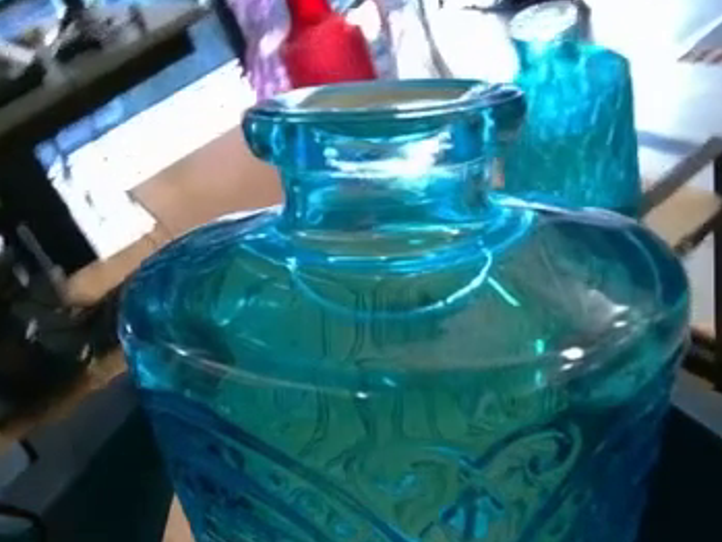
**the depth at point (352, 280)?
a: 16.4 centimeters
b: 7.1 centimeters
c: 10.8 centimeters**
b

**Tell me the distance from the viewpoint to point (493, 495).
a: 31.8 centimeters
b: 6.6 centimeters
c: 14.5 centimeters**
b

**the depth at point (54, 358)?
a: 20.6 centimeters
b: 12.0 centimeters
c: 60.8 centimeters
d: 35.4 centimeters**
c

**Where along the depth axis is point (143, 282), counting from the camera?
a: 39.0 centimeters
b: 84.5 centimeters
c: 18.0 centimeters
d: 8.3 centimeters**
d

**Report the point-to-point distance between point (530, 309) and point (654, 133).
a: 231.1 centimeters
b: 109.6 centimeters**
a

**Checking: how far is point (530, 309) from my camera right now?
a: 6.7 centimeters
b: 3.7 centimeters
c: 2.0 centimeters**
a

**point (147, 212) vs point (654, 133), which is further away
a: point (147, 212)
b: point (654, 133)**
b

